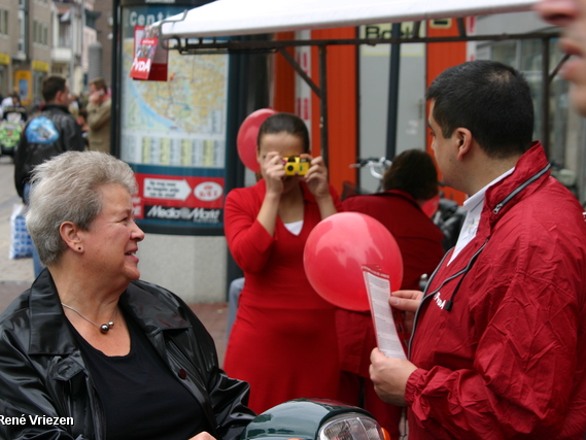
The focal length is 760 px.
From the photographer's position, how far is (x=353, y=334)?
3943mm

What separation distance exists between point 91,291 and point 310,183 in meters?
1.38

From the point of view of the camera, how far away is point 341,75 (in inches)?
451

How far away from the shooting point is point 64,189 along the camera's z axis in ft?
8.19

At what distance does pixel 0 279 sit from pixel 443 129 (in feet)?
25.3

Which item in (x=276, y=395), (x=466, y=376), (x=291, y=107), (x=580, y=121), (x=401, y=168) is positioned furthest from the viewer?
(x=580, y=121)

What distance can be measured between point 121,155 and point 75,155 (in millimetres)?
5256

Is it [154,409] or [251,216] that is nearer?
[154,409]

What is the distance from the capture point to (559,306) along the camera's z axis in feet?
6.22

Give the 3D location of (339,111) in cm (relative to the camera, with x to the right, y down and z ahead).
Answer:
(70, -164, 1147)

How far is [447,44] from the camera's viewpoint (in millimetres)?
11546

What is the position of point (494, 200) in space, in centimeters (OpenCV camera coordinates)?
(57, -5, 212)

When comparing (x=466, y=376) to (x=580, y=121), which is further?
(x=580, y=121)

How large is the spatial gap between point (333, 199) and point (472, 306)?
1909mm

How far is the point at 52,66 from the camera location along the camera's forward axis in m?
66.6

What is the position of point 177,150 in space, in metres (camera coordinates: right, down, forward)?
(-1.15, -0.69, 7.56)

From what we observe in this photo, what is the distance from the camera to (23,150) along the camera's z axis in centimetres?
794

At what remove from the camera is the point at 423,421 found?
2.11 metres

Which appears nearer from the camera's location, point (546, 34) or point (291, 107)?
point (546, 34)

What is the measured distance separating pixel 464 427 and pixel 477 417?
0.17ft

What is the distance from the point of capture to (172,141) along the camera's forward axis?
7557 millimetres

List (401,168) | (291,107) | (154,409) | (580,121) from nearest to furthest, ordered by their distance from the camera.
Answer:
(154,409) → (401,168) → (291,107) → (580,121)

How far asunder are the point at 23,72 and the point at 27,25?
4.30m
